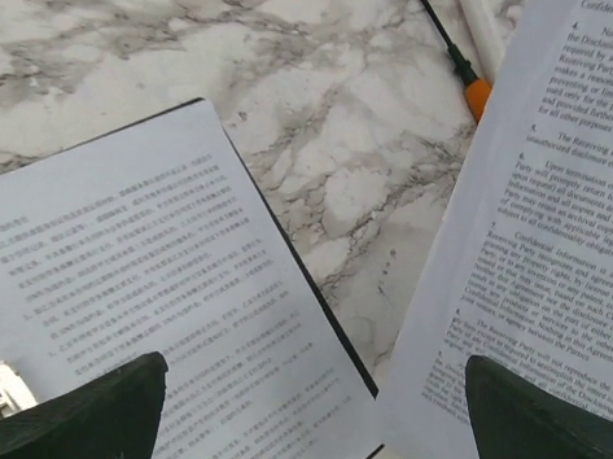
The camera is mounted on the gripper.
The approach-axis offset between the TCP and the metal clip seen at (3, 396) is 6 centimetres.
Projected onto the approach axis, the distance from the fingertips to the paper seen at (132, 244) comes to 17 centimetres.
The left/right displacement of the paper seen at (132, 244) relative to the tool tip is 13 centimetres left.
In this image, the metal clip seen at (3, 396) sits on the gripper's left.
